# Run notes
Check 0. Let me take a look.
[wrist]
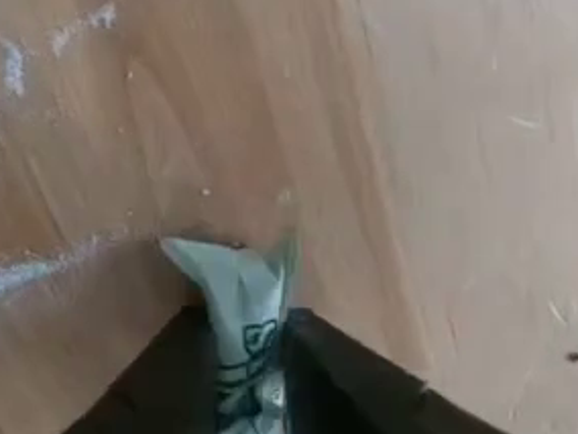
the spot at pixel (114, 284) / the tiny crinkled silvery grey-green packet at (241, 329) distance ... 22 millimeters.
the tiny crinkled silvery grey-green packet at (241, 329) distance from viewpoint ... 106 millimeters.
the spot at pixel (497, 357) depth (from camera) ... 130 millimeters.
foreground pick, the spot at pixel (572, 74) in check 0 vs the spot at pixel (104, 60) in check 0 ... The spot at pixel (104, 60) in check 0.
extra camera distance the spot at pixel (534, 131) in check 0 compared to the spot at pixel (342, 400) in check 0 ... 41 millimeters.
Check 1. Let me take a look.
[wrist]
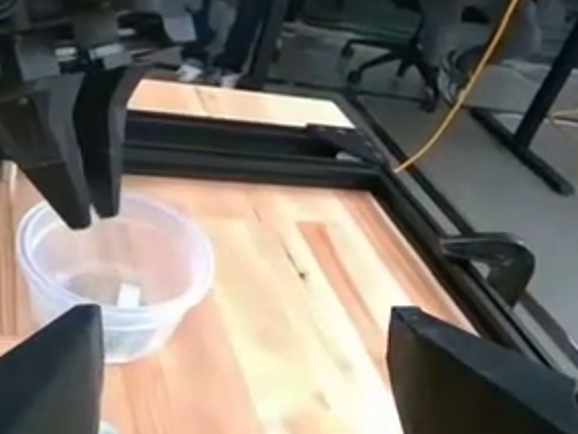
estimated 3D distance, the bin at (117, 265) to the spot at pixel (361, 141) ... 309 millimeters.
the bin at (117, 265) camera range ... 387 millimeters.
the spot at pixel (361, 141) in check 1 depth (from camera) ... 626 millimeters.
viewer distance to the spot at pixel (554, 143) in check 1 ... 3467 millimeters.
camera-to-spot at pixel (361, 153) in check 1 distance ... 608 millimeters.
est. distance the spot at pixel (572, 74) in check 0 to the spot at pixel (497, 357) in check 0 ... 52 millimeters.
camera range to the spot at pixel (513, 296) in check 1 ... 513 millimeters.
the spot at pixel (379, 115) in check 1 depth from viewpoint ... 3134 millimeters.
